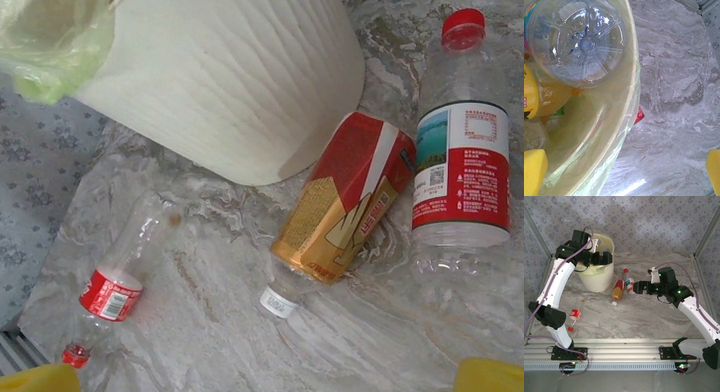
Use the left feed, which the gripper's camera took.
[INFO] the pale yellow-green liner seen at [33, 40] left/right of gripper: left
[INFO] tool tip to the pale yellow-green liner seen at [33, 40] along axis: 16.2 centimeters
